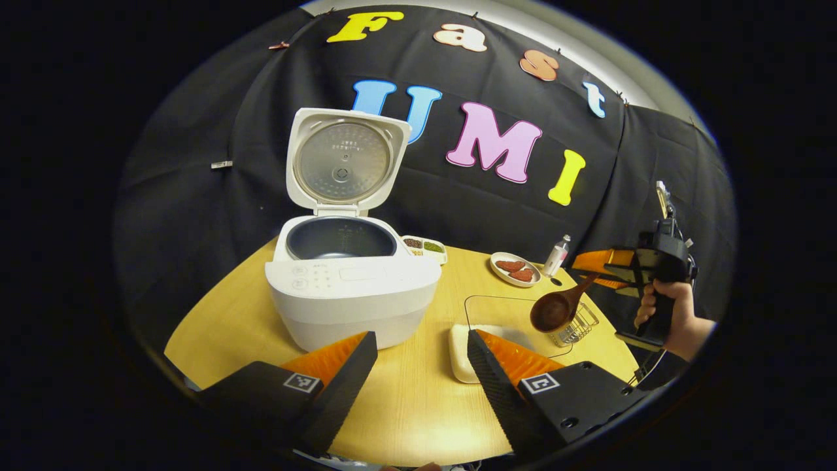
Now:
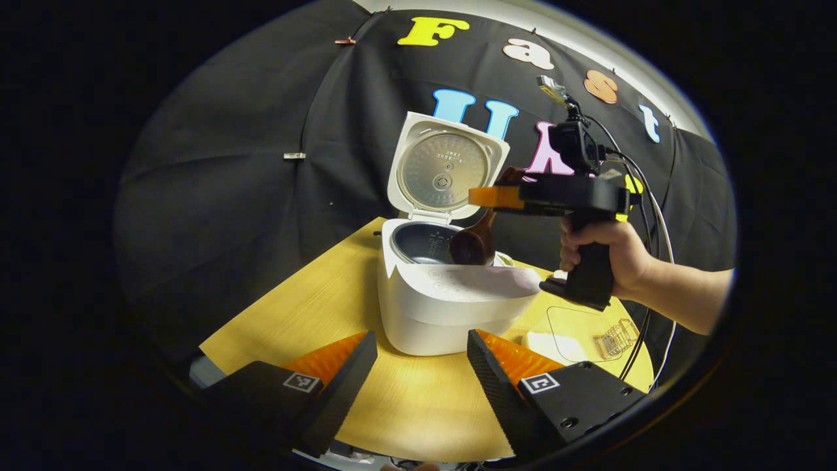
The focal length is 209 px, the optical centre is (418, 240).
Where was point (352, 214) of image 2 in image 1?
[280, 217]
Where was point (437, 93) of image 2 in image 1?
[357, 85]
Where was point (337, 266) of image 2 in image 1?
[256, 271]
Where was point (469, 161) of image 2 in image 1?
[368, 148]
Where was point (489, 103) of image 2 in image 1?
[411, 89]
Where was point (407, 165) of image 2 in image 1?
[303, 161]
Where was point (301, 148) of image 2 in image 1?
[228, 156]
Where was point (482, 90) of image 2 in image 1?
[404, 77]
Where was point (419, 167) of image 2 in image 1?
[315, 160]
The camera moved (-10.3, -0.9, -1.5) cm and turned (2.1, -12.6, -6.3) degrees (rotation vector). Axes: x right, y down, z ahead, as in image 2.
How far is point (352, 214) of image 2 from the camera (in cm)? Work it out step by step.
In image 1: (280, 217)
Lens distortion: too large to triangulate
Estimated depth ≈ 85.6 cm
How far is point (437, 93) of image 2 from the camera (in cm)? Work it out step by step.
In image 1: (357, 85)
Lens distortion: too large to triangulate
Estimated depth ≈ 61.2 cm
